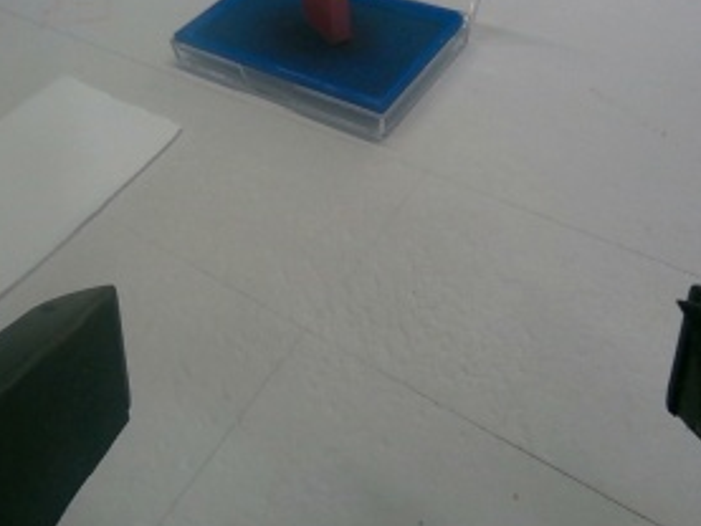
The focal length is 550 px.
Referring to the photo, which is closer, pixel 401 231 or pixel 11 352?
pixel 11 352

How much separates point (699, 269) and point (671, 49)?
0.139 m

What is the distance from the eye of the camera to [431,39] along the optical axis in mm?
277

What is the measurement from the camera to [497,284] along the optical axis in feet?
0.687

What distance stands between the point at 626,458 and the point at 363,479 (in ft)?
0.269

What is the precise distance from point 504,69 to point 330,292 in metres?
0.157

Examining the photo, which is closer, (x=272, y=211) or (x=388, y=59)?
(x=272, y=211)

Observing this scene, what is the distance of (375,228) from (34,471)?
0.175 m

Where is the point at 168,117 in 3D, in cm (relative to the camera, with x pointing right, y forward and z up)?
(-9.4, 28.3, 7.5)

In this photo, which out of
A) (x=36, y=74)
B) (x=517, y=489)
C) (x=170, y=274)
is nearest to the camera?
(x=517, y=489)

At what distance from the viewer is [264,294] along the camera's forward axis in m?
0.215

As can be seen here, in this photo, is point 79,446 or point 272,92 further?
point 272,92

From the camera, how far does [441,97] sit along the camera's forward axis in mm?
274

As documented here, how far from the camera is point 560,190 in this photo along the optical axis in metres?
0.234

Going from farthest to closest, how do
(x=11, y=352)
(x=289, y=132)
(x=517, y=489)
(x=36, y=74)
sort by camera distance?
(x=36, y=74) → (x=289, y=132) → (x=517, y=489) → (x=11, y=352)

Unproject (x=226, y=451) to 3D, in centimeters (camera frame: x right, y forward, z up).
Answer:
(-4.1, 18.0, -6.2)

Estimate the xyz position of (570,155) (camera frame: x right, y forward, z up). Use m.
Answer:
(0.098, 0.245, 0.048)

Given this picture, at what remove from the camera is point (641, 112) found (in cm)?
25.8

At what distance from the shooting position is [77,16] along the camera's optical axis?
0.349m

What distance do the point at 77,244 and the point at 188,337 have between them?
0.076 meters

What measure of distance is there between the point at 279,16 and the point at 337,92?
0.249 feet

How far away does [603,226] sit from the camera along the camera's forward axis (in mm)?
221

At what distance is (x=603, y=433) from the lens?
17.5 cm
